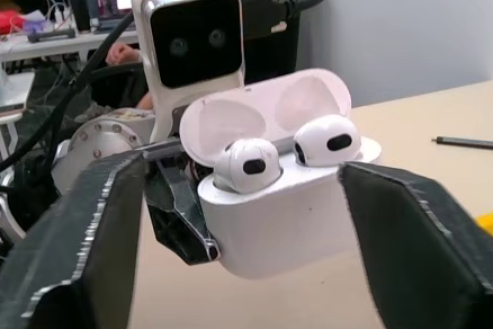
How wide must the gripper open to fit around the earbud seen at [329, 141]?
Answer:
2 centimeters
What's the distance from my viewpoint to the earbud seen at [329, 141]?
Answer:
15 centimeters
